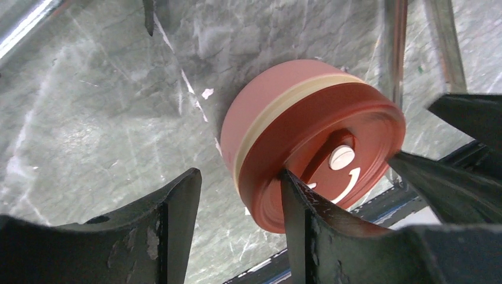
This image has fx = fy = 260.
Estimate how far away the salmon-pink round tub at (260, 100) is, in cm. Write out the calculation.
Actual size ~ 10.1 cm
Opposite edges: (231, 173), (390, 101)
Size in the image = sqrt((390 - 231)**2 + (173 - 101)**2) = 175 px
Depth = focal length * actual size / size in the image = 260 * 10.1 / 175 = 15.0 cm
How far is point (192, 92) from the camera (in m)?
0.166
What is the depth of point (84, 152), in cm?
16.1
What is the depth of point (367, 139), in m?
0.157
